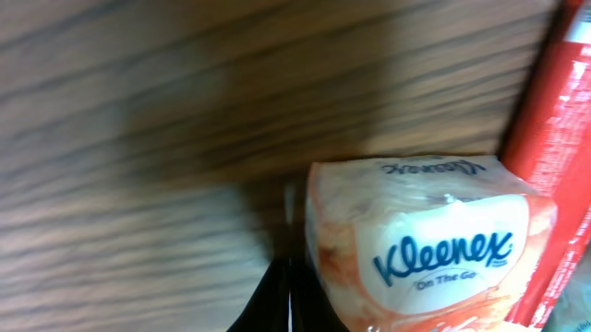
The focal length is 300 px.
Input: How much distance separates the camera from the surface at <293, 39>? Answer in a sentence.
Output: I'd say 6.5 centimeters.
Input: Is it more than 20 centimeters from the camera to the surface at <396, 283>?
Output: no
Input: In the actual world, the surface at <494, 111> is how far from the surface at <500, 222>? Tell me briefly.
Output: Just about 2.9 centimeters.
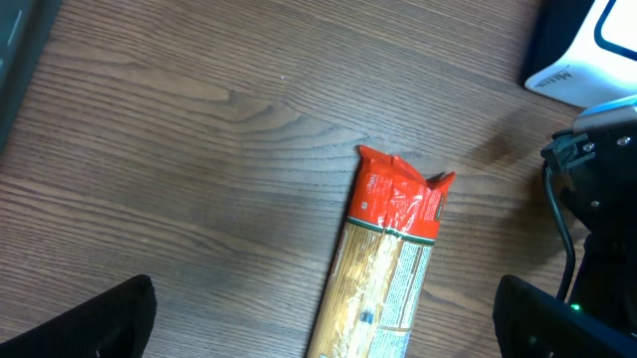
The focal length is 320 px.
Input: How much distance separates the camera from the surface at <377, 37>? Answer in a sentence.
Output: I'd say 30.6 centimeters.
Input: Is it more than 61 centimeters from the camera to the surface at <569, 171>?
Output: no
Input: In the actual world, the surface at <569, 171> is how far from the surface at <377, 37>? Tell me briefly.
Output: Just about 19.9 centimeters.
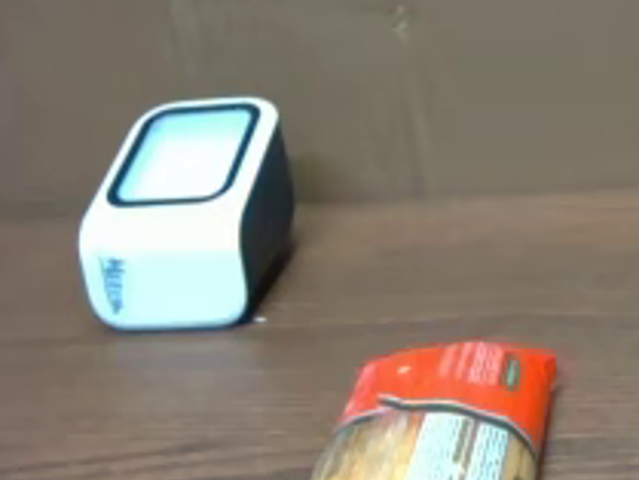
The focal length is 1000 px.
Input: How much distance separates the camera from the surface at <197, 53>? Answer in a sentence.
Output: I'd say 67.0 centimeters.
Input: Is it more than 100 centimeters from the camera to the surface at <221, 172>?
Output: no
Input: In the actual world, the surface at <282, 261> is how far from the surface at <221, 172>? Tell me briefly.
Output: Just about 7.8 centimeters.
